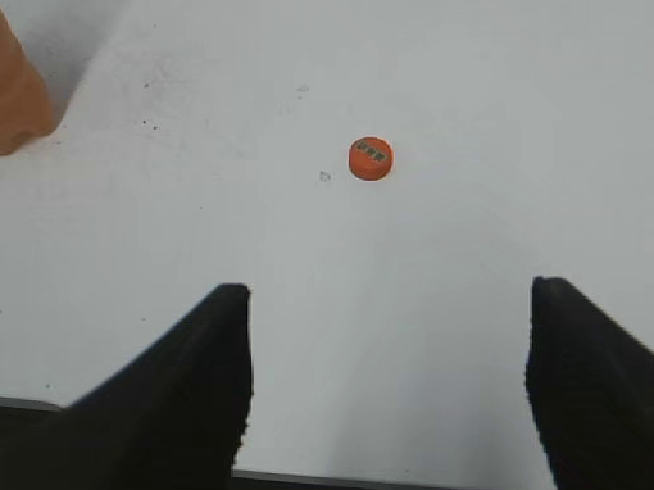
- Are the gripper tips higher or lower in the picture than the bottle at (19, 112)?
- Lower.
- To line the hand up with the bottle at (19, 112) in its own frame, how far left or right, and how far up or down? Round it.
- Left by 23cm / down by 4cm.
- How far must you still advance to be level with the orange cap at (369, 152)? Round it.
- About 28cm.
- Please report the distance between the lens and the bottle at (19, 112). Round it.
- About 39cm.
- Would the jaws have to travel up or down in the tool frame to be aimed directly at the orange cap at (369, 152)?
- Down.
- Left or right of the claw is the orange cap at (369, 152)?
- Left.
